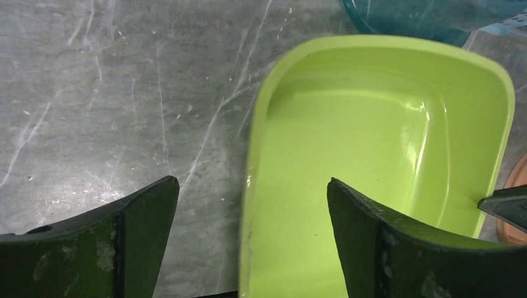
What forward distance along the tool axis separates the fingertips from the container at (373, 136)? 140 millimeters
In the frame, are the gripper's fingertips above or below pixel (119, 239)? above
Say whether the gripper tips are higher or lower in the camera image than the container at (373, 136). lower
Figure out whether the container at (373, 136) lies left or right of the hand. right
